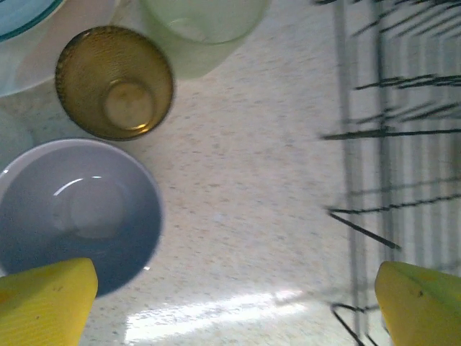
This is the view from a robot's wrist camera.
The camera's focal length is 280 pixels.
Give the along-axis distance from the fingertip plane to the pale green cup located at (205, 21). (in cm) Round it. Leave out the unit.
24
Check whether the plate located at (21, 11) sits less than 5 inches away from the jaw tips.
no
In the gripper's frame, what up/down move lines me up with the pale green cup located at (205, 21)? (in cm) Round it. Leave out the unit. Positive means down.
-8
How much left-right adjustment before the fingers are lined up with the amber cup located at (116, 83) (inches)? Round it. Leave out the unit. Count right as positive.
-4
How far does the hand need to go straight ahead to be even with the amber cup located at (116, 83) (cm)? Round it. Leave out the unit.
18
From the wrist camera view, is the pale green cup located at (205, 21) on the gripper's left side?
yes
